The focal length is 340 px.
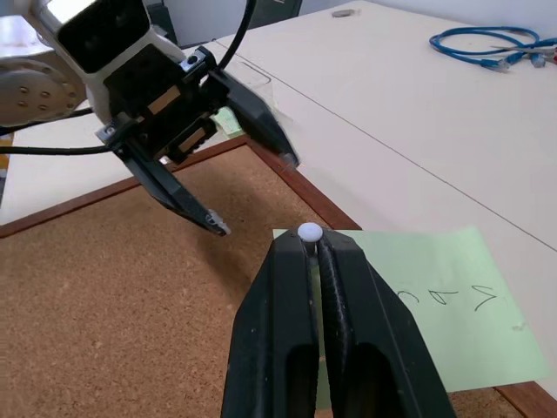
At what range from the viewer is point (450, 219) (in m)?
0.281

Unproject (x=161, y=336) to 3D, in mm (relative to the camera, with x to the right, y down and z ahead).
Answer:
(-69, 78, 208)

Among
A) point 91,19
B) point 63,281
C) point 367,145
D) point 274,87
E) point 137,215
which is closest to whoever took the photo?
point 91,19

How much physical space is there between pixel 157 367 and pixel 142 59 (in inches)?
6.56

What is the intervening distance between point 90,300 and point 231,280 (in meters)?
0.099

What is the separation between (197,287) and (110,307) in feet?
0.195

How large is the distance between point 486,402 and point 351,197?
0.604 ft

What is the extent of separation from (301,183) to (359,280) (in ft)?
0.787

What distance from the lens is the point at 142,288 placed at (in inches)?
9.34

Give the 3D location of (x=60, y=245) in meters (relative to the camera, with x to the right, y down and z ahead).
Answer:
(-0.177, 0.030, 0.281)

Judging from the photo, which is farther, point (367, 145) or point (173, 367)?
point (367, 145)

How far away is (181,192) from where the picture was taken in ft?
0.565

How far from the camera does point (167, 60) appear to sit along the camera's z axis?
0.559ft

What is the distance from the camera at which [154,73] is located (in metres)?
0.171

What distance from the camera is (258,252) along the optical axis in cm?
25.2

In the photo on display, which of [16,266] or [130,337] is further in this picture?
[16,266]

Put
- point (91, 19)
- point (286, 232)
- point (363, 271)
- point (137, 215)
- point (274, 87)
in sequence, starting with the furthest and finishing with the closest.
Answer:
point (274, 87) > point (137, 215) > point (91, 19) > point (286, 232) > point (363, 271)

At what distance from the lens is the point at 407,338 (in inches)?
2.40

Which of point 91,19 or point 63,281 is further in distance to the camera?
point 63,281

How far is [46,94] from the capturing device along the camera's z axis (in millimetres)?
216

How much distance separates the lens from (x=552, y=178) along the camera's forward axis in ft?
1.019

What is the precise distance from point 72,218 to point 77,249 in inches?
1.76

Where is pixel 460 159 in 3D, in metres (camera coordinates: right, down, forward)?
(0.189, -0.050, 0.341)
